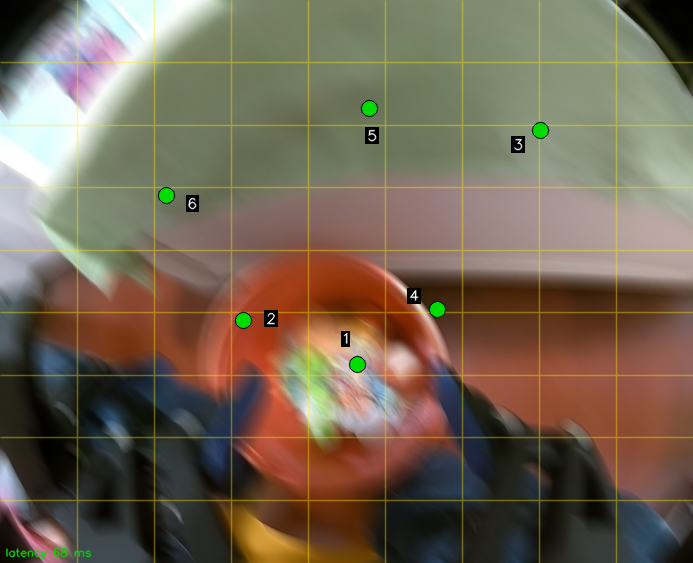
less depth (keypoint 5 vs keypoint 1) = keypoint 5
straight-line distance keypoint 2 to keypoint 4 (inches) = 13
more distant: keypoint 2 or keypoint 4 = keypoint 4
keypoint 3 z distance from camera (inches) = 4
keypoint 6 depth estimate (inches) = 7
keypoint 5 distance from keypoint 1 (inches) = 11
